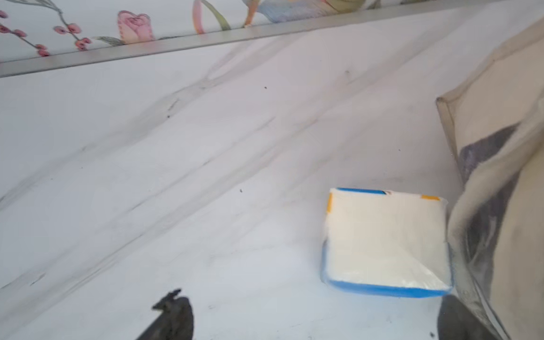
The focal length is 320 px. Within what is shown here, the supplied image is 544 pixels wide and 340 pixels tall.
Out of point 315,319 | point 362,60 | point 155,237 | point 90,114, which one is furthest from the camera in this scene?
point 90,114

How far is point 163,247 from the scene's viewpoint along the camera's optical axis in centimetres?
38.3

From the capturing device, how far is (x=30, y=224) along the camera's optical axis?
413 millimetres

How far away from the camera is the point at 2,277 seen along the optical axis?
0.399 meters

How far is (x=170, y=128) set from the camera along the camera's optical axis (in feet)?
1.398

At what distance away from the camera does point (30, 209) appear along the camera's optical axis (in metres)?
0.418

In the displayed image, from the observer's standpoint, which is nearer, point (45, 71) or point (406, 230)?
point (406, 230)

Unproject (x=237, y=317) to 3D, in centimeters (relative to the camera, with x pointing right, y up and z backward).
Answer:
(-3.1, -13.9, -35.2)

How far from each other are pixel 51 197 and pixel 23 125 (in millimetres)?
111

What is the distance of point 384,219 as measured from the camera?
0.234 m

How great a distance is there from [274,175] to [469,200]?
0.779 feet

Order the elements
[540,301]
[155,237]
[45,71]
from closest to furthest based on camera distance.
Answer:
[540,301] → [155,237] → [45,71]

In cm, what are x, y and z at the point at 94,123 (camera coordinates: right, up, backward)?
(-22.2, 5.9, -44.3)

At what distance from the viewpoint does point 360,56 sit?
421 mm

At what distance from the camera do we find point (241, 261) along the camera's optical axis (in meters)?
0.367

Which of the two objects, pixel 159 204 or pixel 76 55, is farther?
pixel 76 55

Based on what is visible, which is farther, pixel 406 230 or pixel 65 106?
pixel 65 106

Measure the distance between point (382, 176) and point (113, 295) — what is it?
31.7 centimetres

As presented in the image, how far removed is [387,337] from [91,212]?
350mm

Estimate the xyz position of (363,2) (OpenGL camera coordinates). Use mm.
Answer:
(140, 241, -452)

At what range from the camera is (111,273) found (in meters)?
0.383

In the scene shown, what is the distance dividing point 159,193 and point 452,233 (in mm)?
319

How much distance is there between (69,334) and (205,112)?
0.257 meters
